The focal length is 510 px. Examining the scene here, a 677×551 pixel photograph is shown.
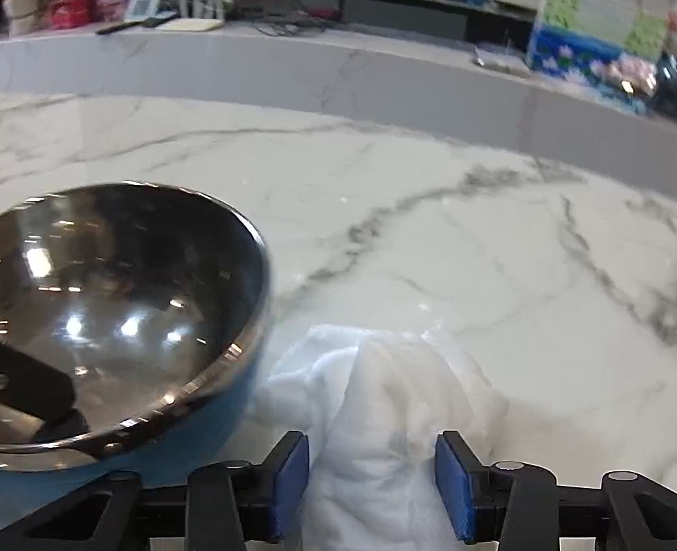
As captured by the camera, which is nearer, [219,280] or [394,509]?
[394,509]

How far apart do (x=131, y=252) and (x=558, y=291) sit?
23.3 centimetres

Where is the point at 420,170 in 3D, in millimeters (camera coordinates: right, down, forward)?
(65, -85, 410)

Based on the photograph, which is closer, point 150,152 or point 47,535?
point 47,535

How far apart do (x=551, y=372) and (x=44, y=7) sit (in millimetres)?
2239

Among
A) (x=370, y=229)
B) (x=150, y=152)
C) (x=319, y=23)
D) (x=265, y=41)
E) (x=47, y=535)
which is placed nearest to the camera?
(x=47, y=535)

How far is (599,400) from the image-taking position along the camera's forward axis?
21.9 cm

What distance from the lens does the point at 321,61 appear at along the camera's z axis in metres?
1.35

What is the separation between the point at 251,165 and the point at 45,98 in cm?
36.6

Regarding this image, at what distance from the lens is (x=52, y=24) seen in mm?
1635

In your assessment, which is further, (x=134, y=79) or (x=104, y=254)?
(x=134, y=79)

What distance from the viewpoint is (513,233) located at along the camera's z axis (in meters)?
0.34

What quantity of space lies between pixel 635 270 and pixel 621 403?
0.14 m

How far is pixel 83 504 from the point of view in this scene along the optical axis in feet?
0.25

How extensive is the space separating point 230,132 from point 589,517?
0.43 meters

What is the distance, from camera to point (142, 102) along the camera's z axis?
51.8cm

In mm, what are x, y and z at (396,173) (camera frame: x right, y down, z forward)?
(44, -80, 399)

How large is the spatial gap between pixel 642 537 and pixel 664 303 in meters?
0.29

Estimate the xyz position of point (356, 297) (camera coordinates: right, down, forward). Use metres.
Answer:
(0.009, 0.011, 0.267)

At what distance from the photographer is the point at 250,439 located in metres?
0.17

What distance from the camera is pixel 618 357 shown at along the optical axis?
0.24 metres

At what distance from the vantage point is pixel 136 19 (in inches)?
61.11

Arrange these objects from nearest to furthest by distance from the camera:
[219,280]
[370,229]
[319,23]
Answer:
[219,280]
[370,229]
[319,23]
